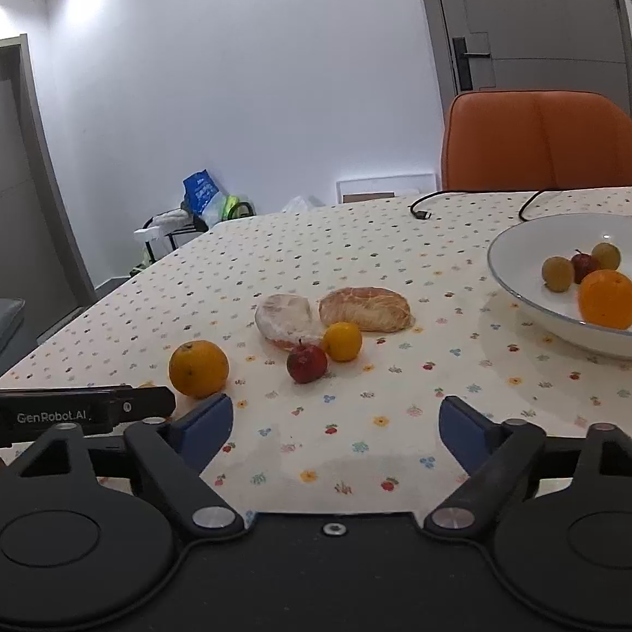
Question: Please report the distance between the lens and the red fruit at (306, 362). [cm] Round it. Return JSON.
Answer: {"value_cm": 24}

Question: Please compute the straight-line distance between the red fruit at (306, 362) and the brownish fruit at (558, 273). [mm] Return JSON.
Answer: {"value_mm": 191}

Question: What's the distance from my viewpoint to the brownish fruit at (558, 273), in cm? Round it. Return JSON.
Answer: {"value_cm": 27}

